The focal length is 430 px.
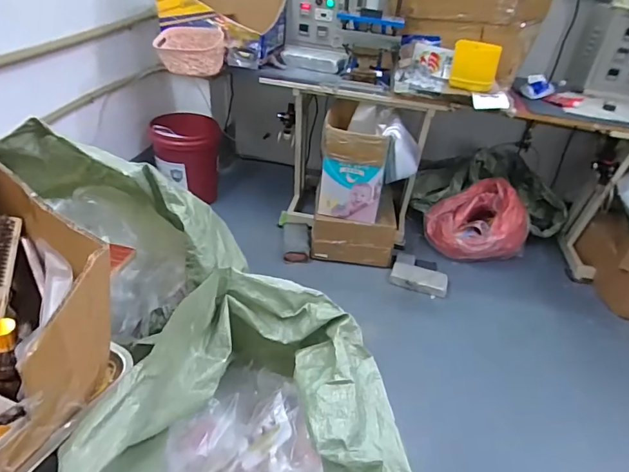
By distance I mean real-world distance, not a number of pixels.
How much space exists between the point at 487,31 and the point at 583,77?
64.1 cm

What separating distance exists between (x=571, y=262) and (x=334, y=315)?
1.585m

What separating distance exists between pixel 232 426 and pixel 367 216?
1.098m

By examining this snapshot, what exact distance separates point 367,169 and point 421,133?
330mm

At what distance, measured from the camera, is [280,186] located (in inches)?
80.43

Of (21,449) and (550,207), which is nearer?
(21,449)

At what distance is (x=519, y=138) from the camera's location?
216.0 cm

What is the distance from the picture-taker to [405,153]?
4.944ft

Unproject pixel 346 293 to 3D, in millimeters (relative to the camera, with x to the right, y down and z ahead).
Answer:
(132, 236, 1747)

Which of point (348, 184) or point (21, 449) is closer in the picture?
point (21, 449)

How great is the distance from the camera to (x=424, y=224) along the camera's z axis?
1933 millimetres

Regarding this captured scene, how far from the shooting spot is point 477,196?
1.855m

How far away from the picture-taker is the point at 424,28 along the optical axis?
60.26 inches

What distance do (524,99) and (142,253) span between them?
63.34 inches

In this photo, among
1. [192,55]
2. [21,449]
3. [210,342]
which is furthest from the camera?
[192,55]

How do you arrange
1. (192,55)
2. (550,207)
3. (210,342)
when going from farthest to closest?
(550,207)
(192,55)
(210,342)

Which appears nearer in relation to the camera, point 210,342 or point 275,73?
point 210,342

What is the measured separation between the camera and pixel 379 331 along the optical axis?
184.0cm

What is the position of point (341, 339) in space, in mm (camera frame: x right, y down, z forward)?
(44, 165, 681)

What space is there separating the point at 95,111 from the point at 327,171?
890mm

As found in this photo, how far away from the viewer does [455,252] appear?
5.786 feet

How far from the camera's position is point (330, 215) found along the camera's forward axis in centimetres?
170.9

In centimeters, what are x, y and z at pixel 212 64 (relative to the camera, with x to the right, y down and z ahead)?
(-35.9, -60.7, 152.9)
